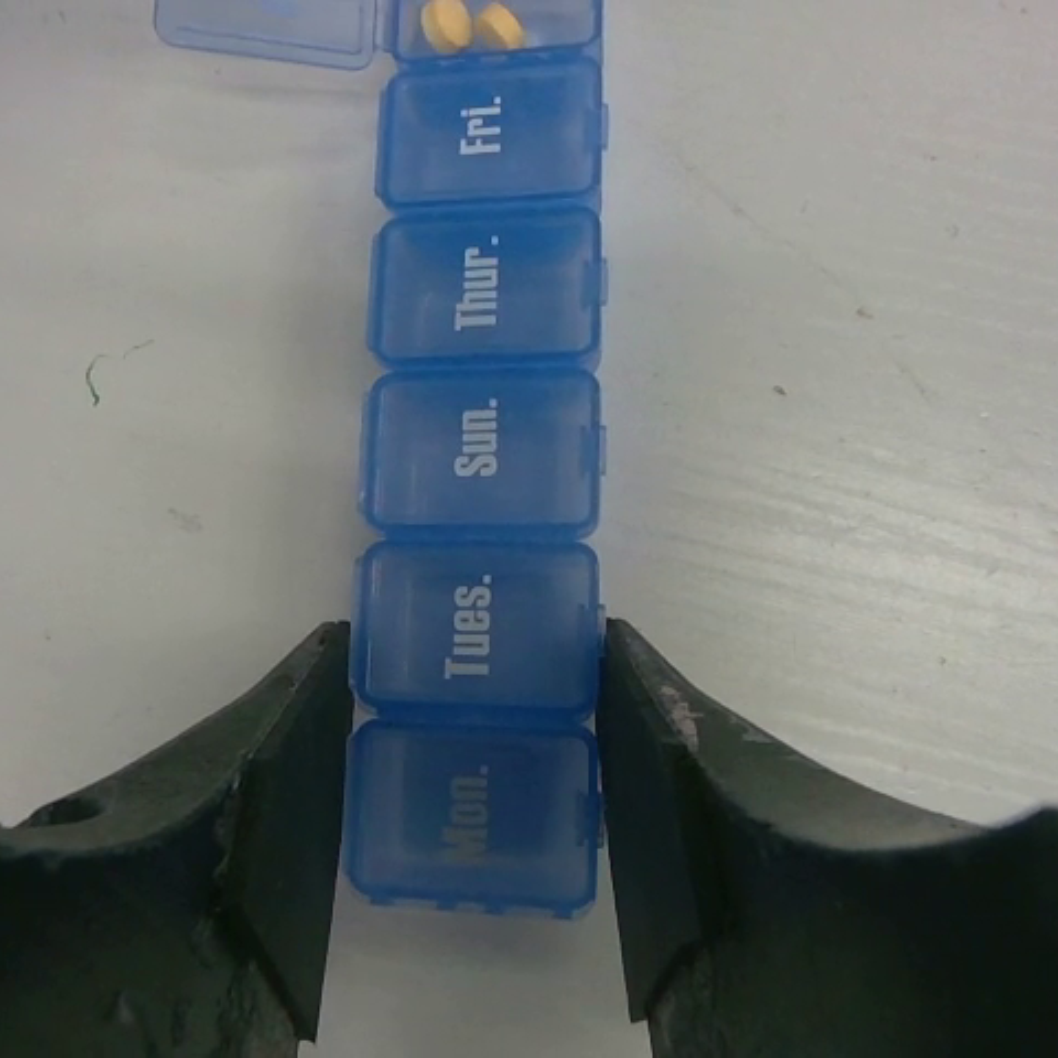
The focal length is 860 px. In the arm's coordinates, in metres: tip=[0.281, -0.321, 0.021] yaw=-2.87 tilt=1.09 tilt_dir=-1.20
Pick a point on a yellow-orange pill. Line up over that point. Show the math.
Yellow-orange pill: at (446, 34)
Where the gripper would land: (473, 638)
Error right in the picture: about 0.000 m
Error up in the picture: about 0.107 m
Picture right, in the arm's axes = (cos(yaw), sin(yaw)) = (cos(-2.87), sin(-2.87)) = (-0.963, -0.268)
Picture up, in the arm's axes = (-sin(yaw), cos(yaw)) = (0.268, -0.963)
Move = error right * picture right + error up * picture up = 0.000 * (-0.963, -0.268) + 0.107 * (0.268, -0.963) = (0.029, -0.103) m
Goal = tip + move = (0.281, -0.321) + (0.029, -0.103) = (0.310, -0.424) m
Length of the move = sqrt(0.029^2 + (-0.103)^2) = 0.107 m
Lined up before the move (within 0.02 m)? 0.107 >= 0.02, so no
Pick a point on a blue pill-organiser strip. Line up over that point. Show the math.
Blue pill-organiser strip: at (466, 816)
Where the gripper would land: (473, 638)
Error right in the picture: about 0.001 m
Error up in the picture: about -0.028 m
Picture right, in the arm's axes = (cos(yaw), sin(yaw)) = (cos(-2.87), sin(-2.87)) = (-0.963, -0.268)
Picture up, in the arm's axes = (-sin(yaw), cos(yaw)) = (0.268, -0.963)
Move = error right * picture right + error up * picture up = 0.001 * (-0.963, -0.268) + (-0.028) * (0.268, -0.963) = (-0.008, 0.027) m
Goal = tip + move = (0.281, -0.321) + (-0.008, 0.027) = (0.273, -0.294) m
Length of the move = sqrt((-0.008)^2 + 0.027^2) = 0.028 m
Lined up before the move (within 0.02 m)? 0.028 >= 0.02, so no
